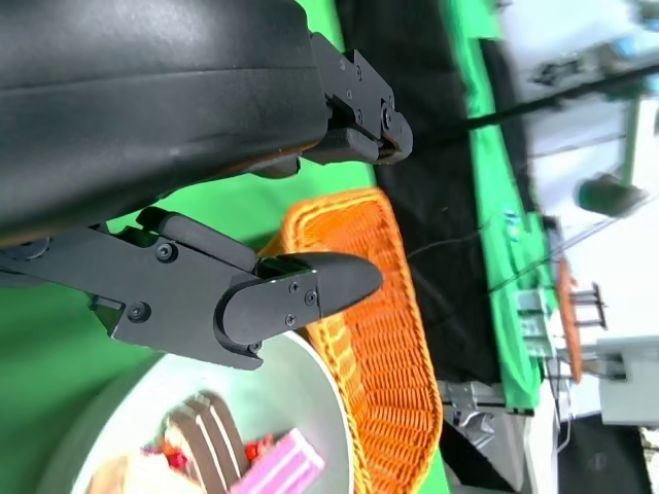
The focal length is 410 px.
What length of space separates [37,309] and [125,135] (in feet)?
0.707

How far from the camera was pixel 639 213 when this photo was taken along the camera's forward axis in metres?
1.683

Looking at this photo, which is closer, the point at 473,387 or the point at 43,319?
the point at 43,319

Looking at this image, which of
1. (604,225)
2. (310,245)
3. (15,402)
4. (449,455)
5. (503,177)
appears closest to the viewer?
(15,402)

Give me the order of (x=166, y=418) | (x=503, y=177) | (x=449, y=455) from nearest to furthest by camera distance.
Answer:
(x=166, y=418)
(x=503, y=177)
(x=449, y=455)

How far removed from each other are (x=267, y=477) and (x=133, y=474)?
0.098 m

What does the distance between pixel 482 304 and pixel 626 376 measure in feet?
2.146

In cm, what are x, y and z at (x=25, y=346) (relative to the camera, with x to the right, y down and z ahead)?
(-17.3, 5.5, 22.1)

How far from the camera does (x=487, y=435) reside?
2.265 metres

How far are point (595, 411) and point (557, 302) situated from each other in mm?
489

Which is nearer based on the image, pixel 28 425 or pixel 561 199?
pixel 28 425

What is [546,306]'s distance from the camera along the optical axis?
3.147 ft

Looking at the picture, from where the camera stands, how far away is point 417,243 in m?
0.989

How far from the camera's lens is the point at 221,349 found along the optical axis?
11.4 cm

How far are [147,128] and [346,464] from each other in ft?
0.949

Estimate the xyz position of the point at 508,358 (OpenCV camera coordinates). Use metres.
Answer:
(0.402, 0.260, 0.941)

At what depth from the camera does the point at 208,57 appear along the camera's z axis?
80 millimetres

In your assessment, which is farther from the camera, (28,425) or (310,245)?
(310,245)

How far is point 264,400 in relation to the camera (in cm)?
31.4

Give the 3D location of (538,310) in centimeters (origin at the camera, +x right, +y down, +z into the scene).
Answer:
(47.9, 14.8, 95.5)

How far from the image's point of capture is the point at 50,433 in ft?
0.735

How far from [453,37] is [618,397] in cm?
110.2

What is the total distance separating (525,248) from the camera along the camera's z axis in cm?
111.7
